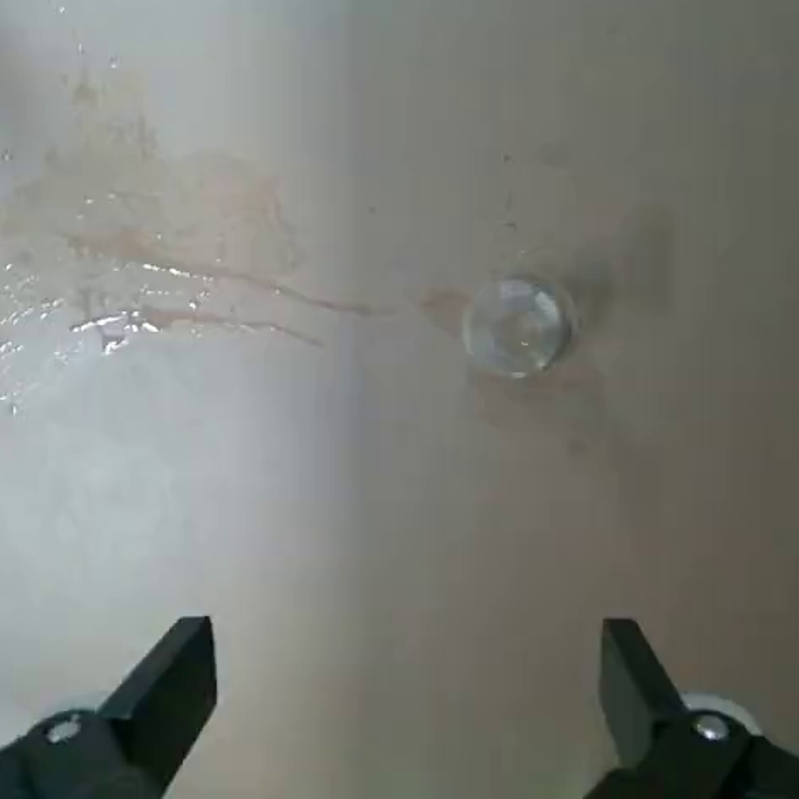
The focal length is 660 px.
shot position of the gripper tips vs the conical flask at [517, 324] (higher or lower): lower
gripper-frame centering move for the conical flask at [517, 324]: 3 inches to the right, 3 inches up
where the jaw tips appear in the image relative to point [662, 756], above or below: above
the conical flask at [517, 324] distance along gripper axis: 17 inches
